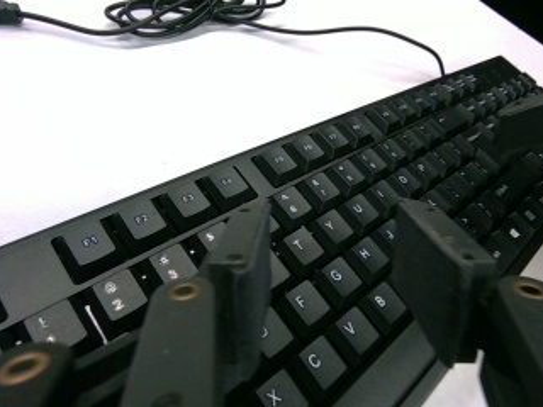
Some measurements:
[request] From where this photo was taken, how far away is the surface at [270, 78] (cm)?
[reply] 24.9cm
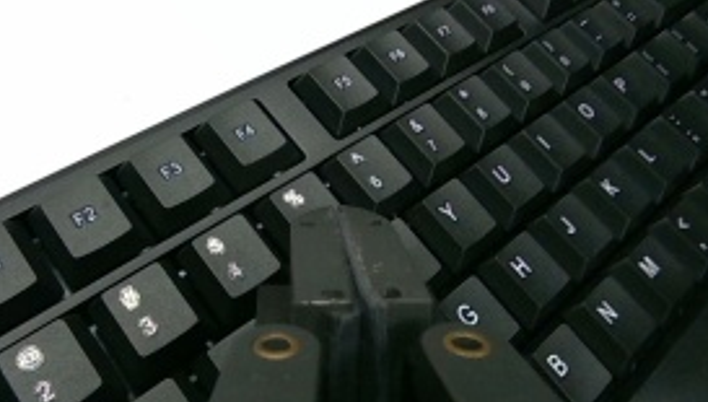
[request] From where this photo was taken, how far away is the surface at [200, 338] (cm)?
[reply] 10.0cm
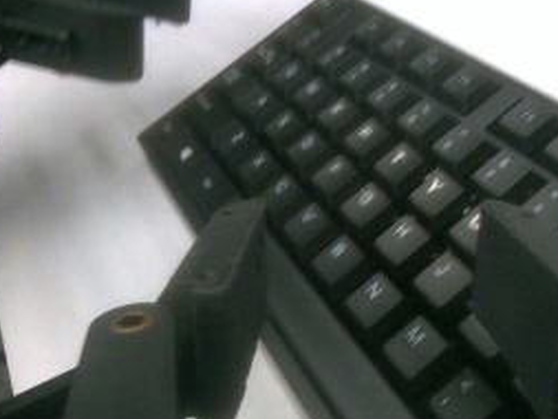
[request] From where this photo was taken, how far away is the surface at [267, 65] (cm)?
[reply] 22.5cm
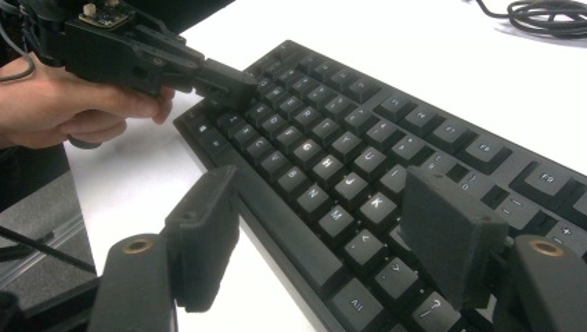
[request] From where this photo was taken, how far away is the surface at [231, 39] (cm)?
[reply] 34.6cm
